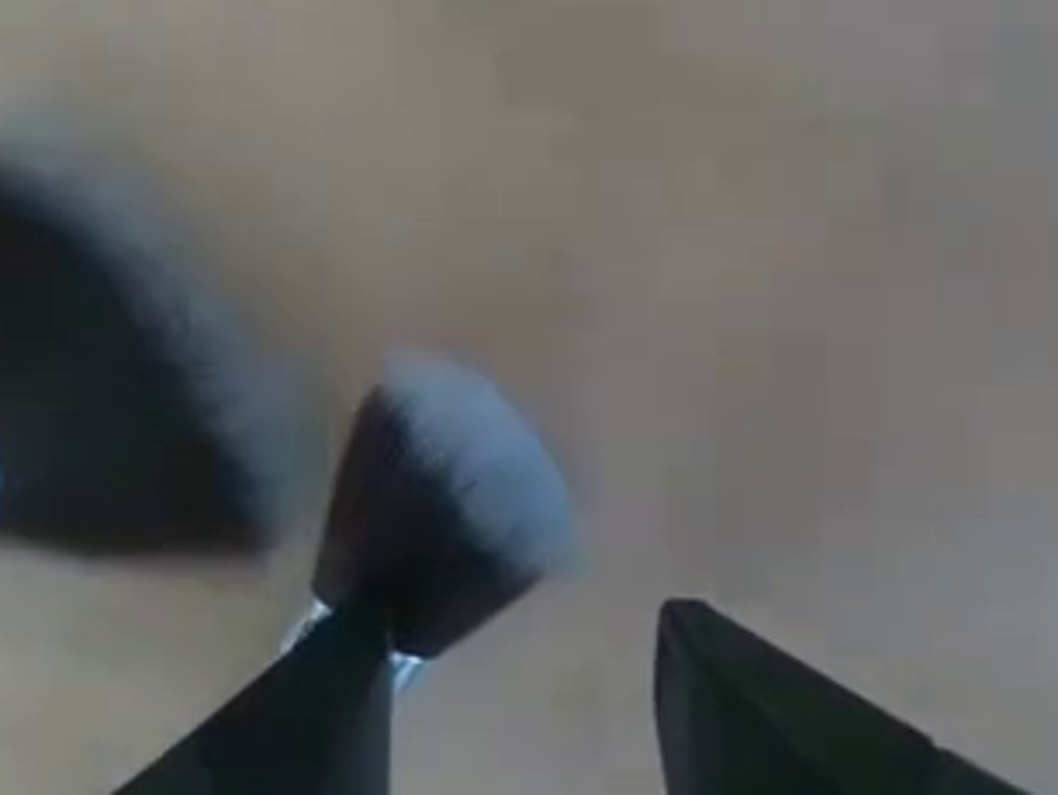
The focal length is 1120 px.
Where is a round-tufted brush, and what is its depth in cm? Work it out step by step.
Pixel: (447, 506)
Edges: (347, 452), (540, 580)
Apparent span = sqrt((540 - 347)^2 + (580 - 452)^2) = 232 px
True span: about 2.4 cm
Depth = focal length * true span / apparent span = 1120 * 2.4 / 232 = 11.6 cm
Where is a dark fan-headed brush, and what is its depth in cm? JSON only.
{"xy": [81, 399], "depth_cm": 11.1}
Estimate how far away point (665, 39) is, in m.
0.093
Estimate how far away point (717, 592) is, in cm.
11.3
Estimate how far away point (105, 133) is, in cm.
10.1
